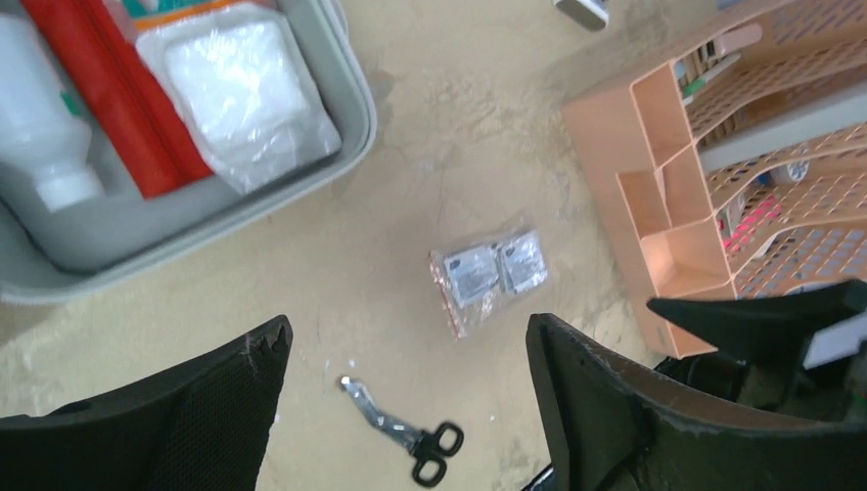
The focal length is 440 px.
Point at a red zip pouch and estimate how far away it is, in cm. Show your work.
Pixel: (128, 101)
Edge pixels: (88, 105), (146, 68)
Size in the image = sqrt((146 - 88)**2 + (105 - 68)**2) = 69 px
Physical size ~ 4.0 cm
Depth = focal length * physical size / size in the image = 440 * 4.0 / 69 = 25.5 cm
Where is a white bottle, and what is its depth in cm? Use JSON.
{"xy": [43, 133], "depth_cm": 23.4}
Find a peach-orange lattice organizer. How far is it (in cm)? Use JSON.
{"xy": [795, 246], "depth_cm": 58.9}
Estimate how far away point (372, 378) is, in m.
0.38
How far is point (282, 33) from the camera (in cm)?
29.8
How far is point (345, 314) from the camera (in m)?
0.37
